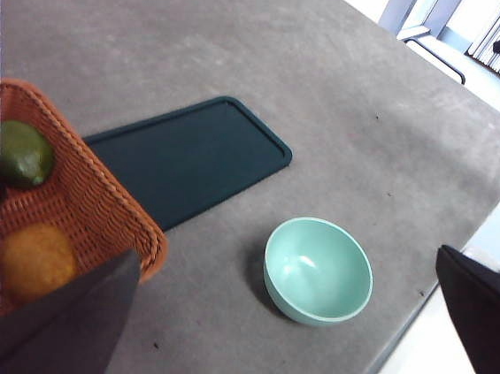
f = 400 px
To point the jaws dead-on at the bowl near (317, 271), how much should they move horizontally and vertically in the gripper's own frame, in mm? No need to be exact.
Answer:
31 mm right, 212 mm down
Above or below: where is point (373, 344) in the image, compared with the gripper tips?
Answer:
Below
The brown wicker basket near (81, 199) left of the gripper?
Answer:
Yes
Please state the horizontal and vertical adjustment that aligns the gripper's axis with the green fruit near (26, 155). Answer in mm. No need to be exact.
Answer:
255 mm left, 59 mm down
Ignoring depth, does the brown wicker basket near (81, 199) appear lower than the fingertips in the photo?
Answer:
No
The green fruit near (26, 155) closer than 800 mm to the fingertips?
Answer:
Yes
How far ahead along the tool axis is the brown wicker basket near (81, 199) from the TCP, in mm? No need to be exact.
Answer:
Approximately 266 mm
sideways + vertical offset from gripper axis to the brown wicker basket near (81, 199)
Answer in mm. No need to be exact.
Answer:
212 mm left, 108 mm down
